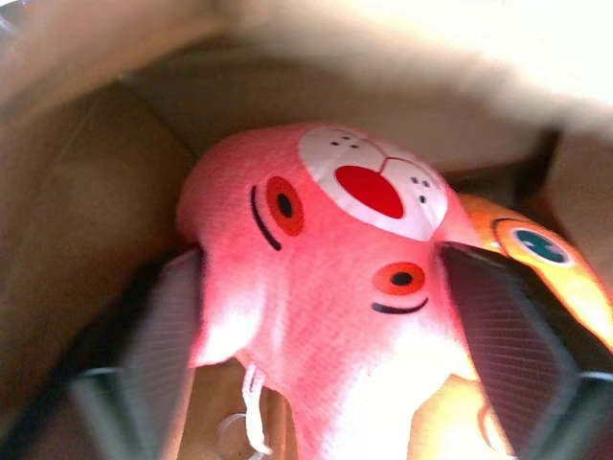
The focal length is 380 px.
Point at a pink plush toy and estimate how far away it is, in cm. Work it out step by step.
Location: (318, 220)
Edges: (203, 291), (447, 291)
Size in the image = 447 - 203 = 244 px
True size: about 6.3 cm
Depth = focal length * true size / size in the image = 380 * 6.3 / 244 = 9.8 cm
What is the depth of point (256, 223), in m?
0.096
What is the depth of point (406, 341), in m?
0.093
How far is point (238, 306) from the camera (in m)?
0.094
